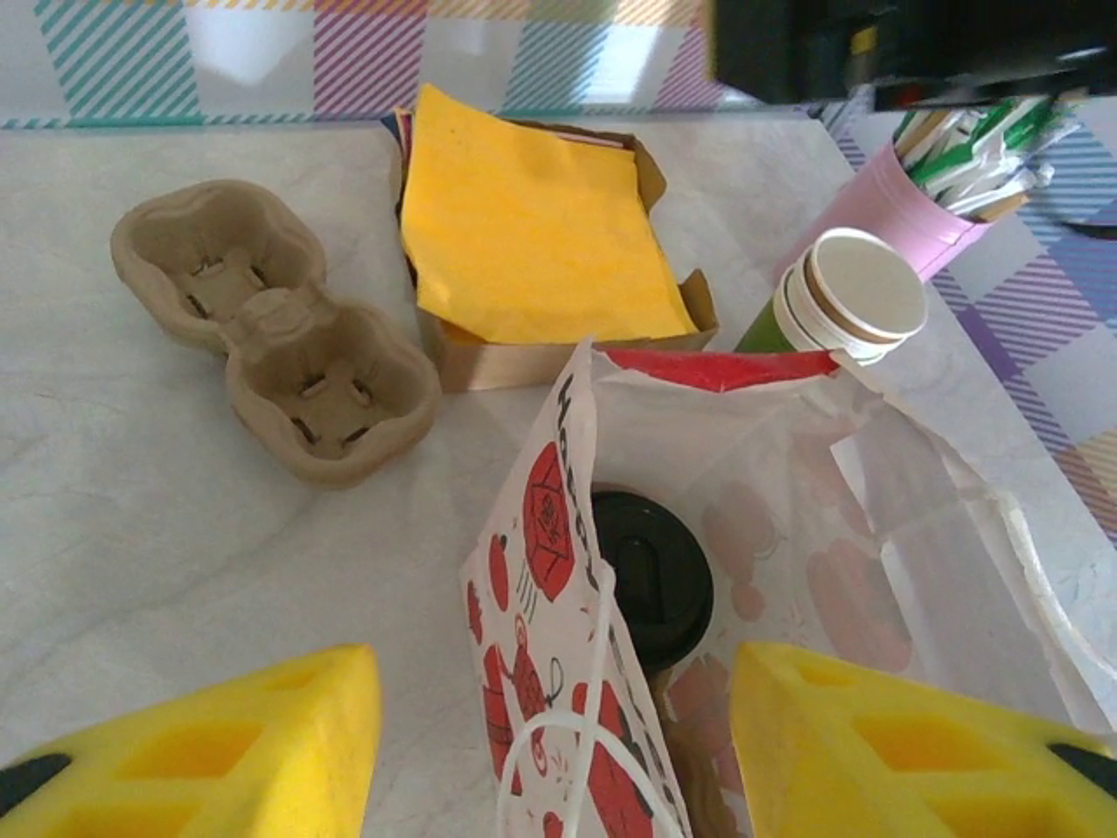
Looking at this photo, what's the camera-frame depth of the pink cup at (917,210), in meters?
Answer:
0.498
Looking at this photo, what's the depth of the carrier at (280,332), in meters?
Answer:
0.394
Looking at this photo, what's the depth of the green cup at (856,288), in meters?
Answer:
0.438
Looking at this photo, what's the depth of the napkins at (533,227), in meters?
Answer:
0.522
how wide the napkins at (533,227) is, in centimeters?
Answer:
20.9
